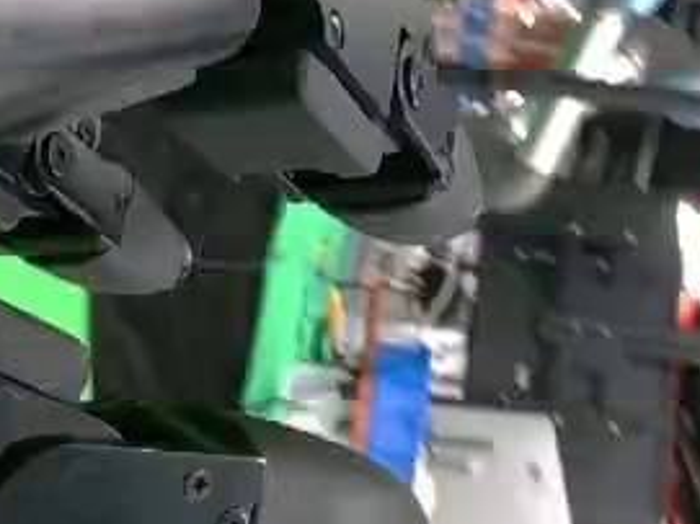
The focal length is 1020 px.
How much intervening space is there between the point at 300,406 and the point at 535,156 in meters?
0.71

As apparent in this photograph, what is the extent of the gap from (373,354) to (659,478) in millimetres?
1466

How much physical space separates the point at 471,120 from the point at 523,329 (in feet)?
3.14

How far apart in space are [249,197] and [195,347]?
0.19 metres

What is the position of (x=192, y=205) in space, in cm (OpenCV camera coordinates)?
(-16.5, -5.9, 106.1)

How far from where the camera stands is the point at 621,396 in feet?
8.43

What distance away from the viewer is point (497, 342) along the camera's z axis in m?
2.66

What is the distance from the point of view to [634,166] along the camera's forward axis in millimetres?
6139

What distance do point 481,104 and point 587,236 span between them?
3.094 feet

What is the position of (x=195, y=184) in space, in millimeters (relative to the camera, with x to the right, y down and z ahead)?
(-161, -80, 1052)

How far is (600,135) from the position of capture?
6.23m

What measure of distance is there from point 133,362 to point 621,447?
1.71 meters

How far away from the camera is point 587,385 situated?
2582mm

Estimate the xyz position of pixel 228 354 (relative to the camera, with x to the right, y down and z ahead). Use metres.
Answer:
(-0.135, 0.104, 1.124)

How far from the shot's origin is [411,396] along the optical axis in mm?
1296

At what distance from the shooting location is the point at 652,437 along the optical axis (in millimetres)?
2540

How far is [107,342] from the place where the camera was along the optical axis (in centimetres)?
113.3

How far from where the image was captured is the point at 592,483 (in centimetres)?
252.9
